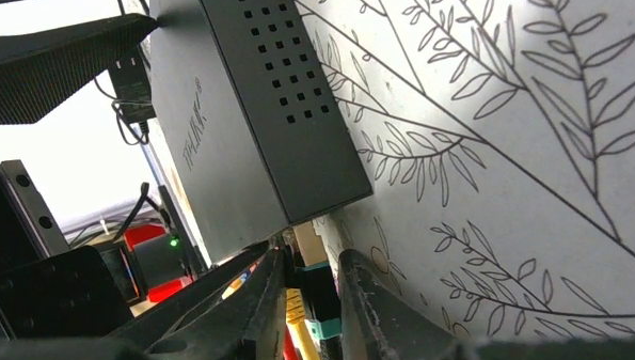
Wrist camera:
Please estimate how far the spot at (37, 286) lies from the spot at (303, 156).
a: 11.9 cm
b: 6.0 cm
a
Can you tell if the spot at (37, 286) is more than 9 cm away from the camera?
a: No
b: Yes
b
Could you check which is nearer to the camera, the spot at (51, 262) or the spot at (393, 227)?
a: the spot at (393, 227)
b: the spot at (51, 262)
a
